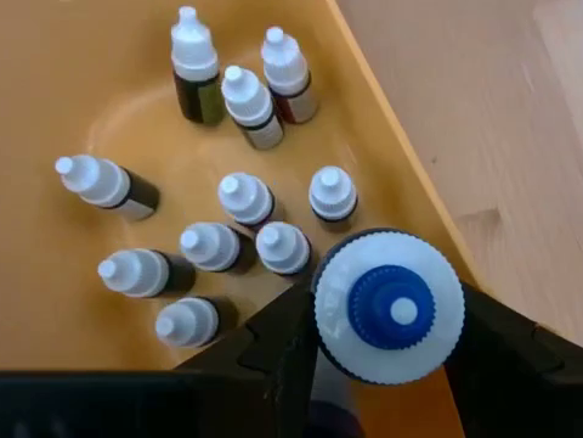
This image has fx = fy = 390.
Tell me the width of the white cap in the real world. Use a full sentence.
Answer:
To fit around the white cap, the fingers should spread 1.1 inches.
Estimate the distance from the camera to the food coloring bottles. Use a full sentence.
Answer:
From the viewpoint of this photo, the food coloring bottles is 5.3 inches away.
